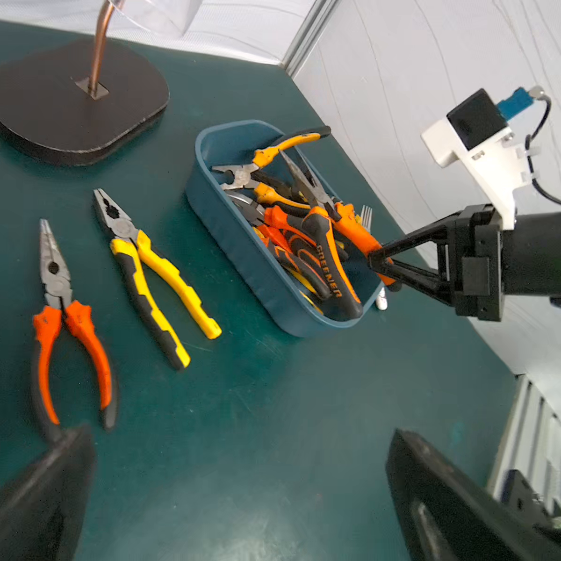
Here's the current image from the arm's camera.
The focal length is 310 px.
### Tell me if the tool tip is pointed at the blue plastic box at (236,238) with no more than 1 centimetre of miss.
no

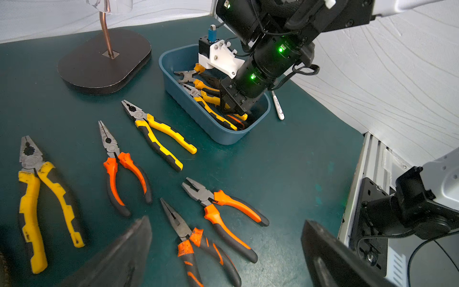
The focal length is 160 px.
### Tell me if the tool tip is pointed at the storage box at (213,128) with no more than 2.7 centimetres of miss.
no

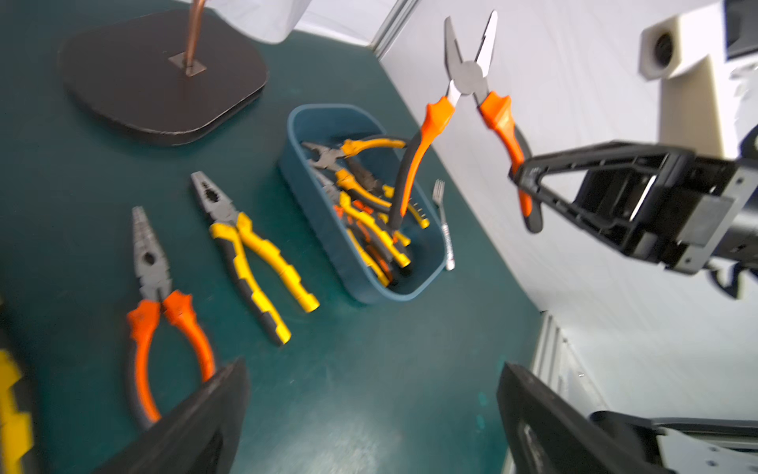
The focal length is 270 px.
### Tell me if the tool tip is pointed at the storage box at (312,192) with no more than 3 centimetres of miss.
no

